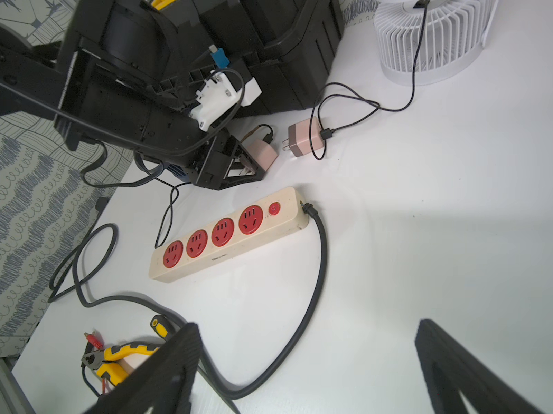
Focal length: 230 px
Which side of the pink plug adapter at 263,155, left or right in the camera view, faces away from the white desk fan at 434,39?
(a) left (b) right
a

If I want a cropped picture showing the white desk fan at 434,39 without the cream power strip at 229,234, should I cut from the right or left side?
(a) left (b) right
a

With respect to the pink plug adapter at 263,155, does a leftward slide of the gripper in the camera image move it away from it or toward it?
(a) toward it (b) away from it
a

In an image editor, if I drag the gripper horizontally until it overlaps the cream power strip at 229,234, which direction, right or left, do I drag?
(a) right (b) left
b

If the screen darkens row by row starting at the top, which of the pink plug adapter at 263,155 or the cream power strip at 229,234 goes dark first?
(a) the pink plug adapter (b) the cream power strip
a

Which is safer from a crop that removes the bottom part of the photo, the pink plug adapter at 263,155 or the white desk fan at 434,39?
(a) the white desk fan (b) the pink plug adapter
a

